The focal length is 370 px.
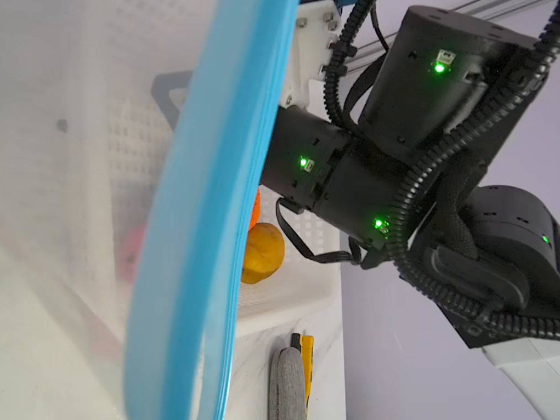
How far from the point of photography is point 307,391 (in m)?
0.578

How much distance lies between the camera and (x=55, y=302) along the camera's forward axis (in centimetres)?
26.5

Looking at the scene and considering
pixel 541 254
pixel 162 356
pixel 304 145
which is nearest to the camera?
pixel 162 356

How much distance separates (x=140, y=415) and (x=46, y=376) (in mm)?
249

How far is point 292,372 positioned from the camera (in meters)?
0.521

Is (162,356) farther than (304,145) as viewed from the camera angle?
No

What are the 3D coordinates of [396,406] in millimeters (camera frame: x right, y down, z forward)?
(223, 367, 771)

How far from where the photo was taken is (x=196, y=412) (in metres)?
0.075

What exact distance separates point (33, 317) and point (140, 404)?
0.790 ft

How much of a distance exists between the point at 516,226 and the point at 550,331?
53mm

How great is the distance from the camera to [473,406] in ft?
2.350

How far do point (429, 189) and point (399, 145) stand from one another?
2.8 cm

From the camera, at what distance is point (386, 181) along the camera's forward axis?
24.4 centimetres

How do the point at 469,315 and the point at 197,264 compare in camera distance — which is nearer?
the point at 197,264

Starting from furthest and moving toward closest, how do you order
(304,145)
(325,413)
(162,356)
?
(325,413), (304,145), (162,356)

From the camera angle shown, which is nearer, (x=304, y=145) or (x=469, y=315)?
(x=469, y=315)

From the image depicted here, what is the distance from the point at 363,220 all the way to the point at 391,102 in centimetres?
6.4

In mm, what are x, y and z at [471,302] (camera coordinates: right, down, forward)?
(97, 47, 220)

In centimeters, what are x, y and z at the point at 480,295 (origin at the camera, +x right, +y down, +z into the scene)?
(10.1, 4.3, 21.9)

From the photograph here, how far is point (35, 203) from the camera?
262mm

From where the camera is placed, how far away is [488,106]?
0.685ft

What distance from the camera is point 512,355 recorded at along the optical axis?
240mm

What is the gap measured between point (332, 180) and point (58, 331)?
23.7 cm
